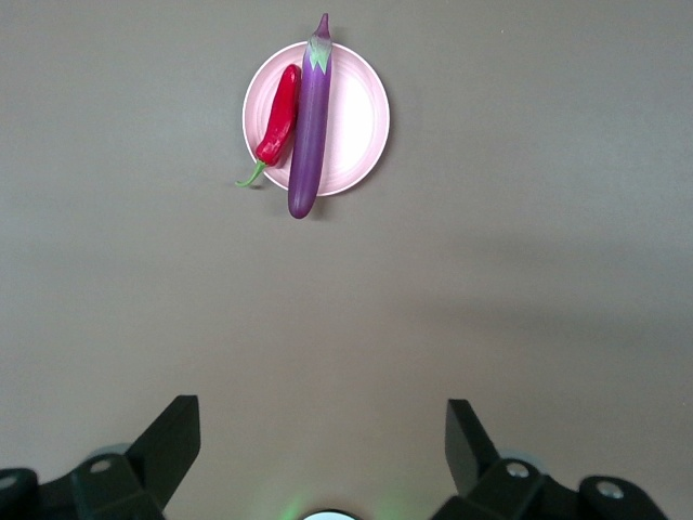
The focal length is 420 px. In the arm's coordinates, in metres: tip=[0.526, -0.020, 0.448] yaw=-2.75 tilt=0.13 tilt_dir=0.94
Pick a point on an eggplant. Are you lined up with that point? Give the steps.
Eggplant: pixel (314, 98)
Where the gripper would land: (377, 259)
Offset right in the picture ≈ -0.073 m
Offset up in the picture ≈ 0.211 m
Picture right, in the arm's axes = (cos(yaw), sin(yaw)) = (cos(-2.75), sin(-2.75)) = (-0.924, -0.382)
Picture up, in the arm's axes = (-sin(yaw), cos(yaw)) = (0.382, -0.924)
Move = offset right × picture right + offset up × picture up = -0.073 × (-0.924, -0.382) + 0.211 × (0.382, -0.924) = (0.148, -0.167) m
New position = tip + move = (0.526, -0.020) + (0.148, -0.167) = (0.674, -0.187) m
Length of the move = √(0.148² + (-0.167)²) = 0.223 m
Lined up (within 0.02 m)? 0.223 ≥ 0.02, so no
